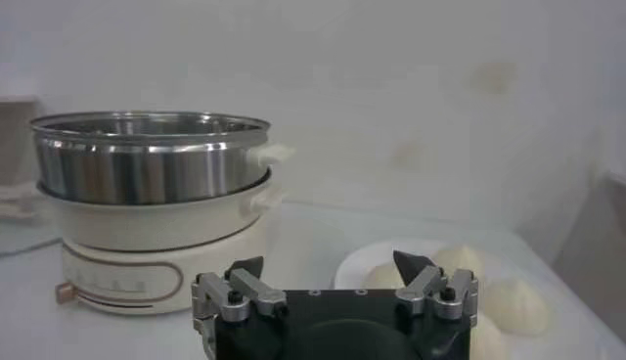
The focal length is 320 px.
how far away is the point at <518, 176> from the point at <59, 132>
Report lengths in cm.
79

If you measured from the camera, how much farther would the point at <552, 326> be than the point at <59, 132> in cm?
8

From this vantage point, how far off is the point at <104, 262> in cm?
36

What's the range from the camera to the point at <433, 317> in cm?
15

Compute the depth of the point at <518, 176> in camera coordinates. Report lengths in cm.
69

